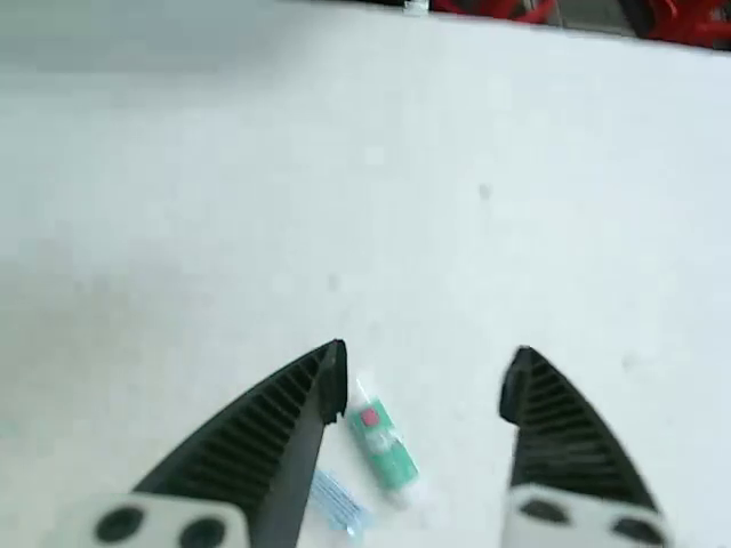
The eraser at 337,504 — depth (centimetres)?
27.1cm
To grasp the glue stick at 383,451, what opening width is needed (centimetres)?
2.3cm
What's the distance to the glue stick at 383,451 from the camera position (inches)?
11.1in
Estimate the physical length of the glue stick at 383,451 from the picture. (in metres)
0.070m
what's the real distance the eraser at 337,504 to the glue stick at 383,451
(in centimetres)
3.5cm
